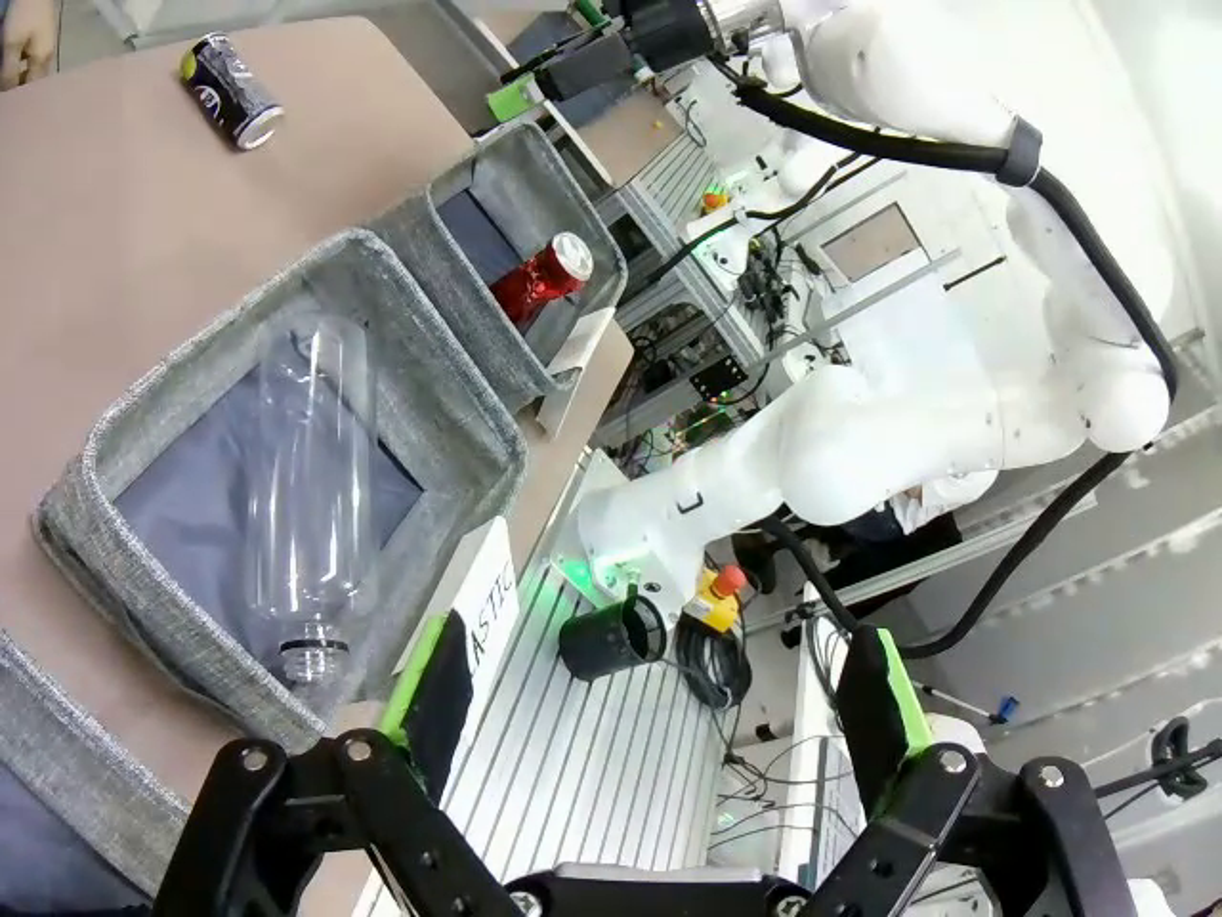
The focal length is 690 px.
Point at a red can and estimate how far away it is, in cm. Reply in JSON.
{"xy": [558, 272], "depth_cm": 62.0}
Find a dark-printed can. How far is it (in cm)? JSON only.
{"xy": [235, 100], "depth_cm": 47.2}
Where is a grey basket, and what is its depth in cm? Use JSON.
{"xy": [443, 421], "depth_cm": 52.6}
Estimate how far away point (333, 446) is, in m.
0.482
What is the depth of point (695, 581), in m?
0.919
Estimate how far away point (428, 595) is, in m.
0.467
